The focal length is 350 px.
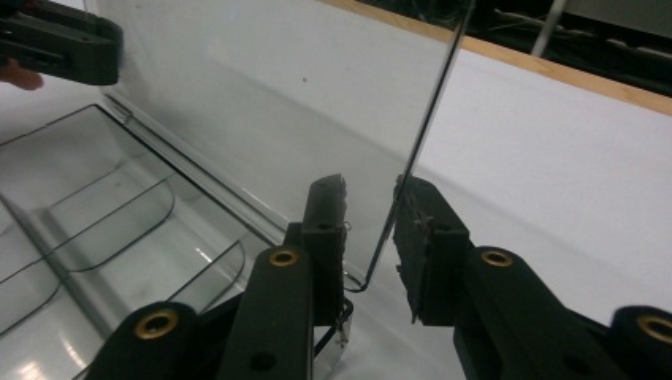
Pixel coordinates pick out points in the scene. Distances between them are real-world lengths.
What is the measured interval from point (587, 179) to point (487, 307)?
0.664ft

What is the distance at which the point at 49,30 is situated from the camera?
0.505 feet

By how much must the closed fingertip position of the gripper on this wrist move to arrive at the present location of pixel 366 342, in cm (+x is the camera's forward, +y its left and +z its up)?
(3.6, -0.5, -6.0)

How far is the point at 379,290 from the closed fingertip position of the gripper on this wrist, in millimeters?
67

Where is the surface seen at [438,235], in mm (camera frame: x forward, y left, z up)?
(73, -22, -10)

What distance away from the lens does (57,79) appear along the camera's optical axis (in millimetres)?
289

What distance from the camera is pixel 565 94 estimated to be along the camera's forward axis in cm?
27.7

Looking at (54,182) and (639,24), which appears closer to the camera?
(54,182)

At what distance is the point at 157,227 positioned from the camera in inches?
7.35

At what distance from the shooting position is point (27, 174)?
215mm

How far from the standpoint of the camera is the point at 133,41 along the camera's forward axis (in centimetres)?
16.4

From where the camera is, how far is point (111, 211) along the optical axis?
0.639 feet

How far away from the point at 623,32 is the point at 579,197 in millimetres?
2065

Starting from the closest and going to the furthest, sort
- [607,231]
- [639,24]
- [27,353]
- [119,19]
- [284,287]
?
[284,287]
[27,353]
[119,19]
[607,231]
[639,24]

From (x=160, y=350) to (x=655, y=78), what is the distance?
6.810ft

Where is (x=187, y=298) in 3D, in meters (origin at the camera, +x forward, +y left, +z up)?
(0.159, 0.068, -0.051)

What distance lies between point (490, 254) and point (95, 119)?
0.719 feet

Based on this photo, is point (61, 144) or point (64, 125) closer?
point (64, 125)

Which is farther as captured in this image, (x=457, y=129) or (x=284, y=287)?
(x=457, y=129)

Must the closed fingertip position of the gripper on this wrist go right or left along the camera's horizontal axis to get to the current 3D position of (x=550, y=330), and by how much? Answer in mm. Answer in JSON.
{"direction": "right", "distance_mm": 24}

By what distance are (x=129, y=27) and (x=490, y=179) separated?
213mm

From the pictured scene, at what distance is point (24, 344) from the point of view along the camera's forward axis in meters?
0.146

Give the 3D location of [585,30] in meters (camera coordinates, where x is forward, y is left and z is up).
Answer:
(1.756, -1.286, 0.817)

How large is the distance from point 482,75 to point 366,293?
0.228 m

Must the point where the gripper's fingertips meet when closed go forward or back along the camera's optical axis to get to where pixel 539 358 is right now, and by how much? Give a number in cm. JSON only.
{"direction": "back", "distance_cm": 6.5}

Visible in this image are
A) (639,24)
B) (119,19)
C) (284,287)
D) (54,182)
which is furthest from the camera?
(639,24)

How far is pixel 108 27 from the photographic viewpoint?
16.7 cm
